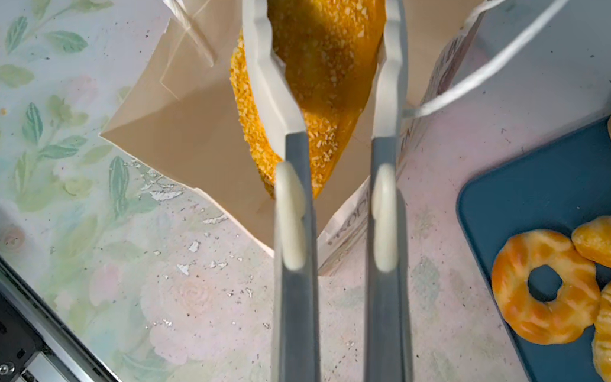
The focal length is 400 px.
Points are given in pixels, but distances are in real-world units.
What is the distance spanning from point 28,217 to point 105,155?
0.108 meters

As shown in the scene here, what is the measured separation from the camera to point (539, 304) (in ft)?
1.261

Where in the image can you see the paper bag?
(181, 106)

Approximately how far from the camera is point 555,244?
1.269ft

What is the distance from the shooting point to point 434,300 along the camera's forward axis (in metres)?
0.422

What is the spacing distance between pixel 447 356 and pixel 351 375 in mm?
102

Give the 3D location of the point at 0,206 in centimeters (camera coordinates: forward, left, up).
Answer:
(48.9, 34.7, -1.6)

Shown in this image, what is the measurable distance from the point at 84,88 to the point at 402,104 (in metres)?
0.496

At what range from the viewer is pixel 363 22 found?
14.2 cm

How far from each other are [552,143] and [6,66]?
25.76 inches

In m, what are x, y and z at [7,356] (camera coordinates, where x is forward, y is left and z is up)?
(0.447, 0.310, -0.161)

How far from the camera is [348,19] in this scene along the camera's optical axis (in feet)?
0.465

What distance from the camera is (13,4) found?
0.532 metres

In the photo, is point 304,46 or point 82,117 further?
point 82,117

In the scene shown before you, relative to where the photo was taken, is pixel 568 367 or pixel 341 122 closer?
pixel 341 122

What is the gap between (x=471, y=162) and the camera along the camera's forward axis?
17.33 inches

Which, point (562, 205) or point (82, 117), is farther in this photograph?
point (82, 117)

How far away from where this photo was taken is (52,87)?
0.507 metres
